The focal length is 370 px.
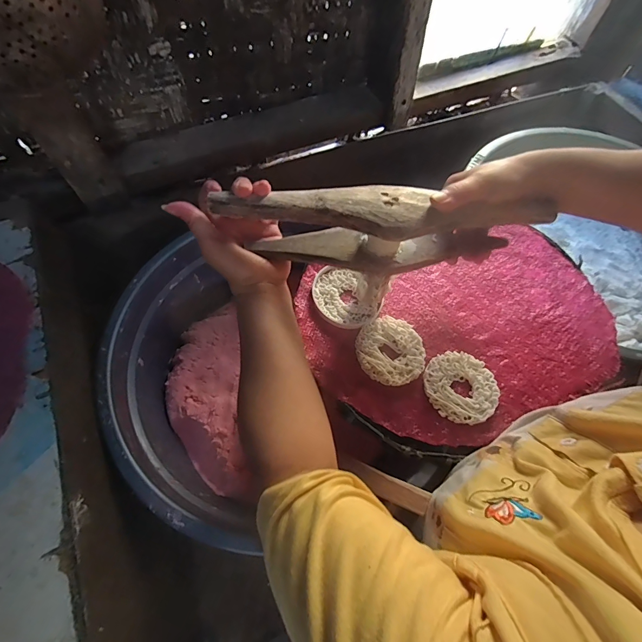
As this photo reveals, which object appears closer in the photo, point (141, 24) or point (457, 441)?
point (457, 441)

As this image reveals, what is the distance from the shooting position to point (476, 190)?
325 millimetres

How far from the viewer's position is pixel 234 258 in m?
0.35

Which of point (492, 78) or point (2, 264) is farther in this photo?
point (492, 78)

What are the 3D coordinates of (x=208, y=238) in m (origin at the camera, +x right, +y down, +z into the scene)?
(-0.104, -0.076, 0.339)

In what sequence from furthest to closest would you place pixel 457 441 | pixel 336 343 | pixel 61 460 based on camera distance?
1. pixel 336 343
2. pixel 457 441
3. pixel 61 460

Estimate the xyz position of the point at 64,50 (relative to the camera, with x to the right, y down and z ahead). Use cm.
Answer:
(-24.0, -25.3, 34.2)

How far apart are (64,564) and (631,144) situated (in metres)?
0.94

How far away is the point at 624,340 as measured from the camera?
0.57 meters

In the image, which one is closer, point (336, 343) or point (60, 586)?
point (60, 586)

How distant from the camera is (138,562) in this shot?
348 mm

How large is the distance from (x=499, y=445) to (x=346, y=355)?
17.3 centimetres

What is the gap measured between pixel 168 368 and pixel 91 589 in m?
0.30

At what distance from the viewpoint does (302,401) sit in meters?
0.31

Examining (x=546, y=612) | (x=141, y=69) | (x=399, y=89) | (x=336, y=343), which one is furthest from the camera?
(x=399, y=89)

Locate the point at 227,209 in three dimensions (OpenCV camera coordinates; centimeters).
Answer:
(-8.3, -9.9, 32.4)

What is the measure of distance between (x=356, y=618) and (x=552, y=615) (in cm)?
8.7

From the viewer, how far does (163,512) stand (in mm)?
344

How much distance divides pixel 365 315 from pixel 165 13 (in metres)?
0.50

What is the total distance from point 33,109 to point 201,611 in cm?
60.8

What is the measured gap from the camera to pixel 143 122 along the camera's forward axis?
60.3 centimetres

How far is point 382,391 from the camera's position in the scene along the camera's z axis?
398 mm

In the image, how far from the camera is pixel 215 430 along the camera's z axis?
1.592 feet
